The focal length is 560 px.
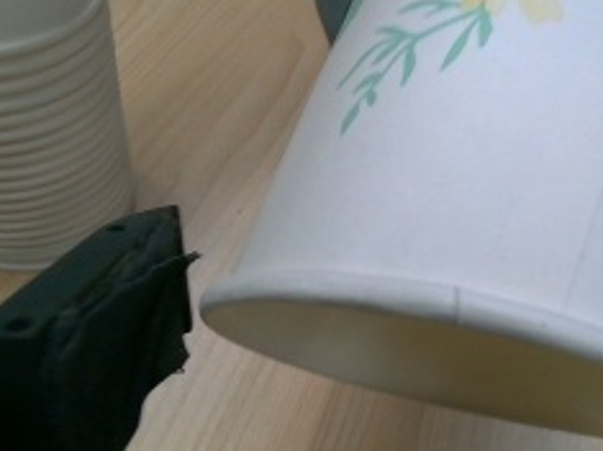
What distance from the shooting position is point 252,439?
0.663 feet

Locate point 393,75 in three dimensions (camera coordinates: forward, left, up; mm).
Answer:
(65, -11, 18)

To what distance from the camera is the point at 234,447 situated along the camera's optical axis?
0.200 metres

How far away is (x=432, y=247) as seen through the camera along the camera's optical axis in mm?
53

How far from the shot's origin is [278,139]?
0.294 meters

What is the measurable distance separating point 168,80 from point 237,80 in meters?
0.036

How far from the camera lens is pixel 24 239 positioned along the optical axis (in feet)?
0.714

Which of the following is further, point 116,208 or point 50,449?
point 116,208

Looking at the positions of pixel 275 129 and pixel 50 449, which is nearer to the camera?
pixel 50 449

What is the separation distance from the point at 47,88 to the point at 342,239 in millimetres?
139

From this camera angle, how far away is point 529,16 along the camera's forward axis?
6.1 centimetres

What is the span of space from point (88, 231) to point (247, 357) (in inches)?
3.10

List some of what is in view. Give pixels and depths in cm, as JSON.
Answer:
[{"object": "cup", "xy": [509, 147], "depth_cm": 5.5}]

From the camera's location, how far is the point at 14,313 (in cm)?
6.8

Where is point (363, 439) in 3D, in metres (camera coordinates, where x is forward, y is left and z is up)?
(0.205, -0.023, -0.079)

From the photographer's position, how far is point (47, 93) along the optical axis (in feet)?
0.573

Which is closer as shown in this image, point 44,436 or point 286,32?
point 44,436
